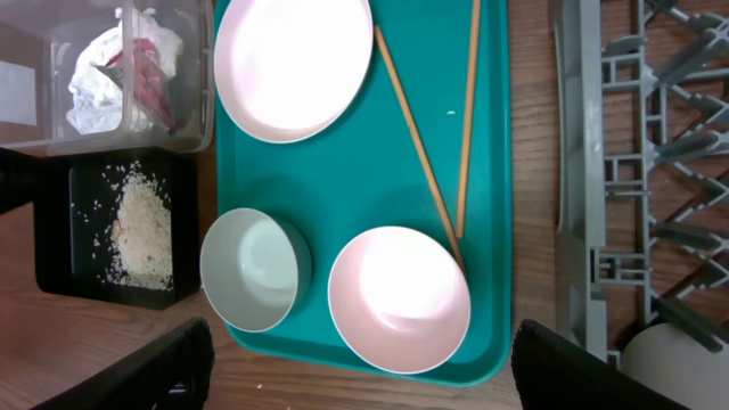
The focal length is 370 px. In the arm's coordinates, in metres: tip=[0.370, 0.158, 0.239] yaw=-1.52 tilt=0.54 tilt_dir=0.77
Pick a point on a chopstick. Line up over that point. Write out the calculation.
Chopstick: at (378, 32)
Where the gripper would land: (466, 236)
Gap right in the picture ≈ -0.081 m
Gap up in the picture ≈ 0.186 m
Picture right, in the arm's axes = (cos(yaw), sin(yaw)) = (cos(-1.52), sin(-1.52)) = (0.051, -0.999)
Picture up, in the arm's axes = (-sin(yaw), cos(yaw)) = (0.999, 0.051)
Move = gap right × picture right + gap up × picture up = -0.081 × (0.051, -0.999) + 0.186 × (0.999, 0.051) = (0.182, 0.090) m
Target = tip + move = (0.370, 0.158) + (0.182, 0.090) = (0.552, 0.248) m
Length of the move = √(0.182² + 0.090²) = 0.203 m
Lined up before moving (within 0.02 m)? 0.203 ≥ 0.02, so no
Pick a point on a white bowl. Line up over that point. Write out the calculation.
White bowl: at (254, 255)
Where the gripper would land: (466, 236)
Gap right in the picture ≈ -0.225 m
Gap up in the picture ≈ -0.033 m
Picture right, in the arm's axes = (cos(yaw), sin(yaw)) = (cos(-1.52), sin(-1.52)) = (0.051, -0.999)
Picture up, in the arm's axes = (-sin(yaw), cos(yaw)) = (0.999, 0.051)
Move = gap right × picture right + gap up × picture up = -0.225 × (0.051, -0.999) + (-0.033) × (0.999, 0.051) = (-0.044, 0.223) m
Target = tip + move = (0.370, 0.158) + (-0.044, 0.223) = (0.326, 0.381) m
Length of the move = √((-0.044)² + 0.223²) = 0.227 m
Lined up before moving (within 0.02 m)? 0.227 ≥ 0.02, so no
